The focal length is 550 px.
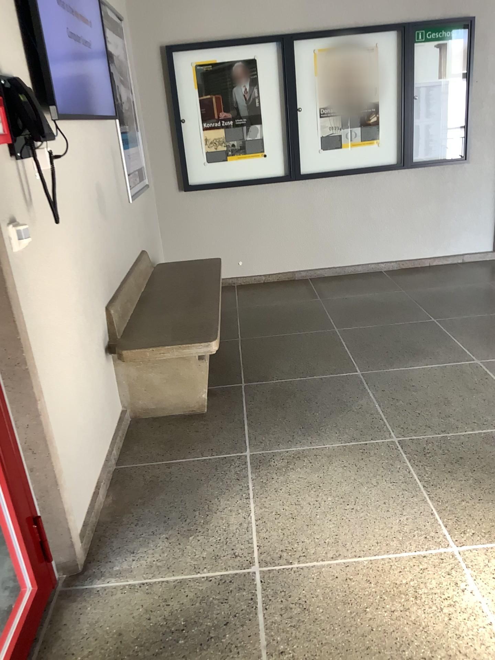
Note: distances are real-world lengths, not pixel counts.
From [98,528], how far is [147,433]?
0.68 meters

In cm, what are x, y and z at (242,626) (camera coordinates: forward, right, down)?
(166, -2, 90)

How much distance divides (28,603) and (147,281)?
2.25 metres

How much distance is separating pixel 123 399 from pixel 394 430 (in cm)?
137

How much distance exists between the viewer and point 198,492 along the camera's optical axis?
2.29m

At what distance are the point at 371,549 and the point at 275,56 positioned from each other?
387cm

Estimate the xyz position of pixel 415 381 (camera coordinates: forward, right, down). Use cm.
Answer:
(301, 91, 29)

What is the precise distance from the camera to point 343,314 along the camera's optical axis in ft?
13.3

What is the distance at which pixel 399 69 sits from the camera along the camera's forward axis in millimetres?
4480

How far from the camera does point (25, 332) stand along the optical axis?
170cm

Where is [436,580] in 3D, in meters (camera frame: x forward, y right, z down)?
(1.75, 0.60, 0.80)

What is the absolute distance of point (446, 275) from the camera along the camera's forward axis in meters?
4.70

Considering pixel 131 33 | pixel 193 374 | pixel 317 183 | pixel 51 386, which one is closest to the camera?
pixel 51 386

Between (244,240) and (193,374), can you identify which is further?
(244,240)

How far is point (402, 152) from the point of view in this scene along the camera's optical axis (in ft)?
15.4

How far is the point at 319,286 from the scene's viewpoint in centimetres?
474

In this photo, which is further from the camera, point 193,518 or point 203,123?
point 203,123

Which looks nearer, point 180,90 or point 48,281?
point 48,281

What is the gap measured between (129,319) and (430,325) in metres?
2.02

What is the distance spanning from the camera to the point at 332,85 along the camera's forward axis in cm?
451

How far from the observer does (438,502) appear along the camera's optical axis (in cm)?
210

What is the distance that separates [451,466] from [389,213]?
312cm

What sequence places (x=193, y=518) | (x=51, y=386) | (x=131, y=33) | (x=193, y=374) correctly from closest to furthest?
1. (x=51, y=386)
2. (x=193, y=518)
3. (x=193, y=374)
4. (x=131, y=33)
